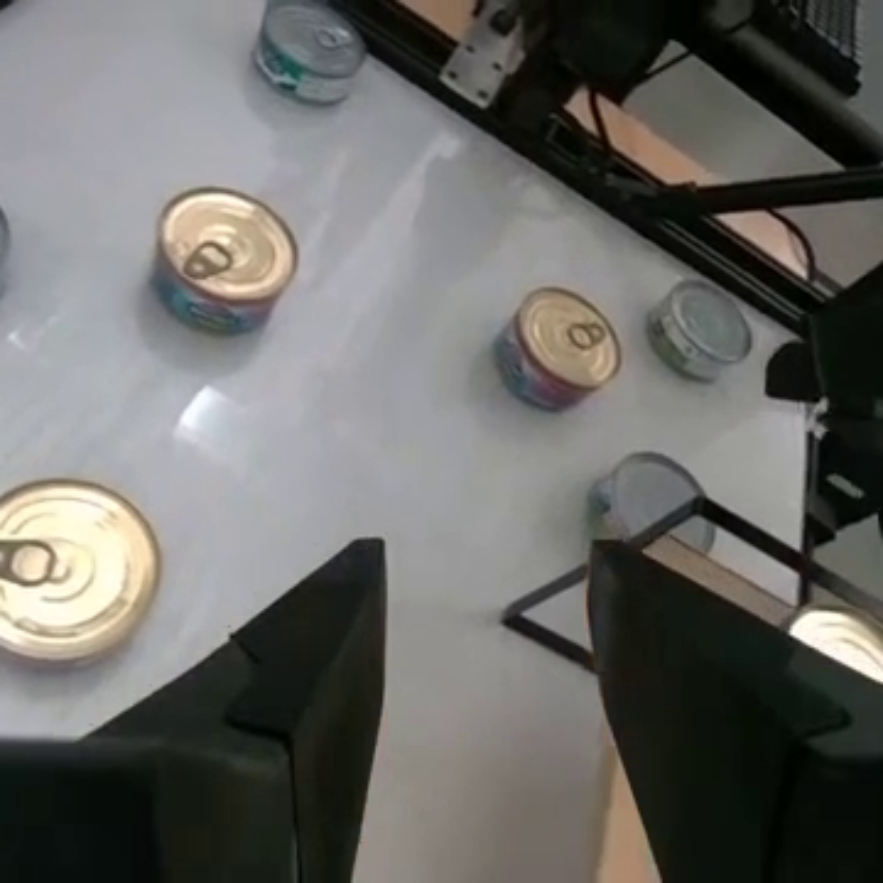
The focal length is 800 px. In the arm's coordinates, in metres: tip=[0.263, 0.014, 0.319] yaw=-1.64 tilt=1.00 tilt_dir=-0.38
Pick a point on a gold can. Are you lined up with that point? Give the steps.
Gold can: pixel (60, 560)
Where the gripper would land, going straight down: (129, 851)
Error right in the picture ≈ -0.060 m
Error up in the picture ≈ 0.112 m
Picture right, in the arm's axes = (cos(yaw), sin(yaw)) = (cos(-1.64), sin(-1.64)) = (-0.069, -0.998)
Picture up, in the arm's axes = (-sin(yaw), cos(yaw)) = (0.998, -0.069)
Move = error right · picture right + error up · picture up = -0.060 · (-0.069, -0.998) + 0.112 · (0.998, -0.069) = (0.116, 0.052) m
Goal = tip + move = (0.263, 0.014) + (0.116, 0.052) = (0.379, 0.066) m
Length of the move = √(0.116² + 0.052²) = 0.127 m
Lined up (within 0.02 m)? 0.127 ≥ 0.02, so no
